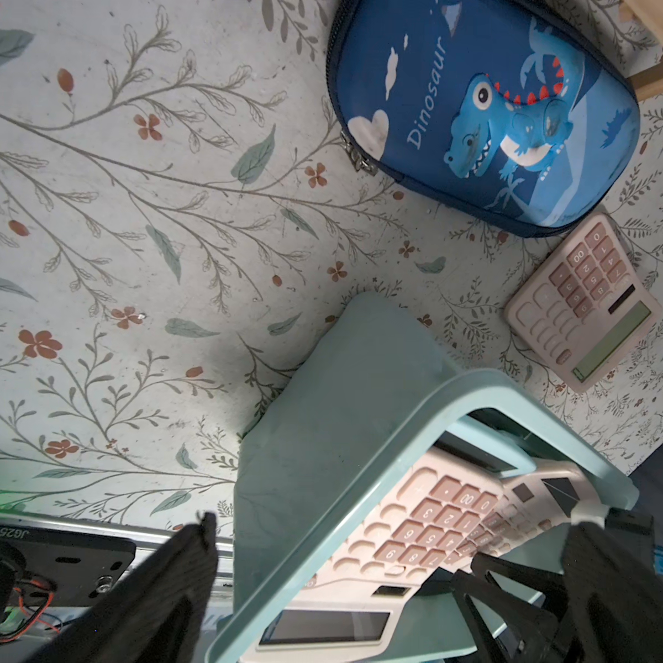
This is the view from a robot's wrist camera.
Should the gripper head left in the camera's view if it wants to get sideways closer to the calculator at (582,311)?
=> No.
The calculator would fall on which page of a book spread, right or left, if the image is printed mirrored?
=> Left.
